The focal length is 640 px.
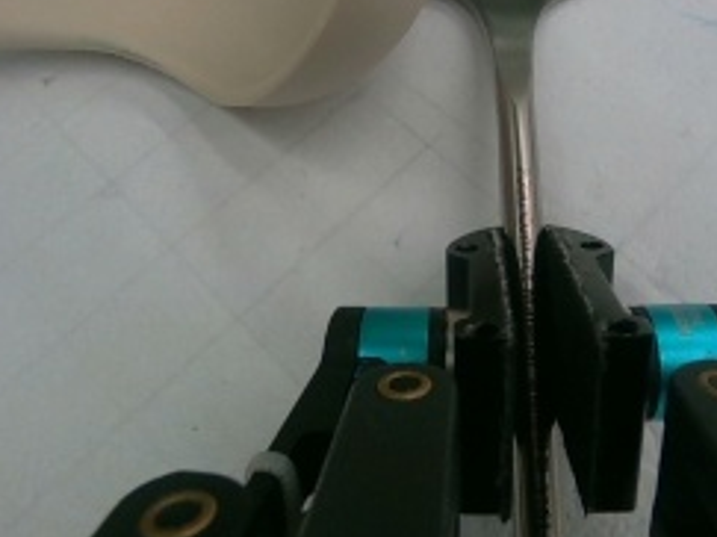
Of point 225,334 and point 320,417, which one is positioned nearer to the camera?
point 320,417

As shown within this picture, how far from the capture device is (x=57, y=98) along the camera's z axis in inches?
5.55

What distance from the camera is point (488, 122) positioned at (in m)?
0.124

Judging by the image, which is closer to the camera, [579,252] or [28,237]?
[579,252]

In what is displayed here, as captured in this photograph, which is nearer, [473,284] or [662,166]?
[473,284]

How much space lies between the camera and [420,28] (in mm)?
132

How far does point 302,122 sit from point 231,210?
2.3cm

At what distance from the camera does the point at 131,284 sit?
12.3cm

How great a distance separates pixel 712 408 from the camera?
2.39 inches

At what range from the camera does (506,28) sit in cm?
12.5

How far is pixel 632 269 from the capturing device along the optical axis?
10.8cm

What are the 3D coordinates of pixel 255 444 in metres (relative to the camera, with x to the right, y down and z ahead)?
(-0.016, 0.029, 0.108)

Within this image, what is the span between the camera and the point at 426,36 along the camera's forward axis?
0.432 feet

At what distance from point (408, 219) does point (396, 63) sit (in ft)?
0.118

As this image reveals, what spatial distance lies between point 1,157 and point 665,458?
0.433ft

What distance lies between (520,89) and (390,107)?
0.026 meters

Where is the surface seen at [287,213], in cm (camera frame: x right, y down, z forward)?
(-1.3, -1.0, 12.3)

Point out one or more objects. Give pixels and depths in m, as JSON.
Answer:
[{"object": "metal spoon", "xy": [517, 140], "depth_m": 0.120}]
